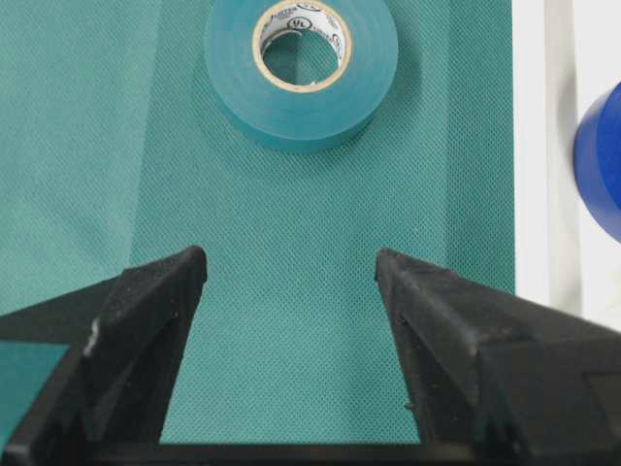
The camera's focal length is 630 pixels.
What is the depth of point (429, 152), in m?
0.250
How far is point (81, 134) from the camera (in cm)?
24.3
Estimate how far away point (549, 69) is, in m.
0.256
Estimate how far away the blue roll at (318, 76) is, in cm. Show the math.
Actual span ≈ 6.8 cm
Edge pixels: (210, 76), (394, 76)
Span in pixels = 394 − 210 = 184 px
Distance from the camera = focal length × actual span / span in pixels = 630 × 6.8 / 184 = 23.3 cm
